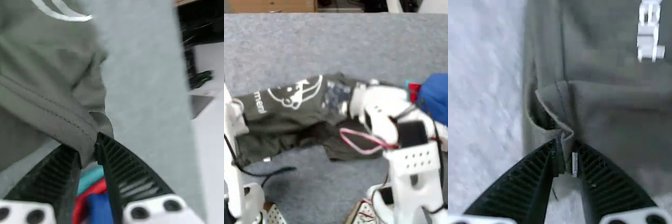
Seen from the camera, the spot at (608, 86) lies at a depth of 6.1 inches.
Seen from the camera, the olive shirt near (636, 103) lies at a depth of 6.1 inches.
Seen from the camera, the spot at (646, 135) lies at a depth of 6.4 inches.
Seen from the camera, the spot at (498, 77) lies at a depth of 6.6 inches.
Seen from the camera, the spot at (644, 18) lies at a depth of 5.7 inches.
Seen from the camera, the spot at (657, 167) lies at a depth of 6.7 inches.
